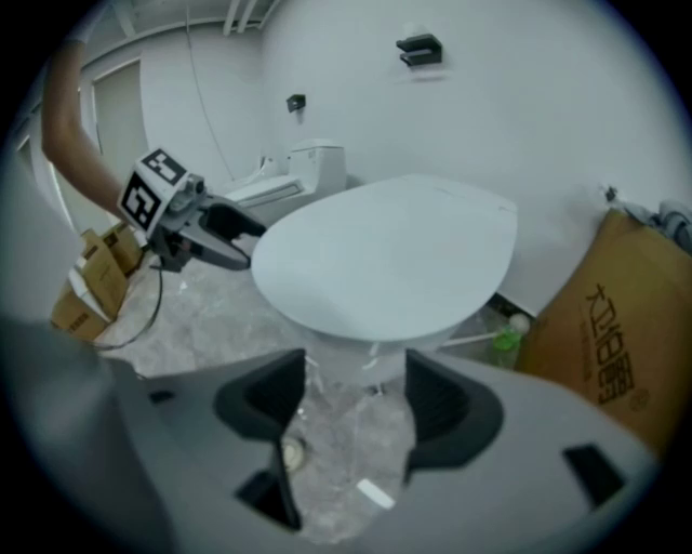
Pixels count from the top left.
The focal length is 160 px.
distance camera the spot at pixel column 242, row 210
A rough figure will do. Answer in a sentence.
That's 226 mm.
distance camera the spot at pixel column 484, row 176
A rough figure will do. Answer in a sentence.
That's 478 mm.
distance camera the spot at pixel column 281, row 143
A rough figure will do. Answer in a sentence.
That's 1585 mm.
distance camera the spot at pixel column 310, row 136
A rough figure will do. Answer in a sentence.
That's 1160 mm.
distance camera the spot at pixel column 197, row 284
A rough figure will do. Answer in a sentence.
That's 870 mm.
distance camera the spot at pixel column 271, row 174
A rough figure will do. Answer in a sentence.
That's 1448 mm.
